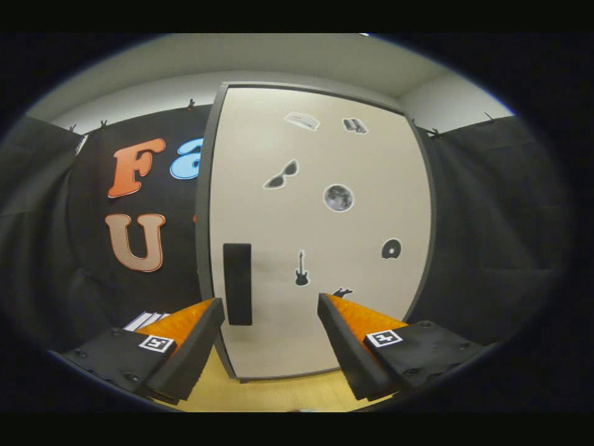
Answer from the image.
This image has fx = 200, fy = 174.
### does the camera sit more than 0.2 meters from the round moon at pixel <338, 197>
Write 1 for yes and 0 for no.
1

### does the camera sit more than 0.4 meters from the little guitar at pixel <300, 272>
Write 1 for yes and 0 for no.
0

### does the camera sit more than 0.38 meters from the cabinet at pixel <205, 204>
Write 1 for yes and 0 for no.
0

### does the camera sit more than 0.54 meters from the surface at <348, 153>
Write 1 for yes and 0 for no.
0

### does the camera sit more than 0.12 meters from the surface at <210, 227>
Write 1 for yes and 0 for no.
1

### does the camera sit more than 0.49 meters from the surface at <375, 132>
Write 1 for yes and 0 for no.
0

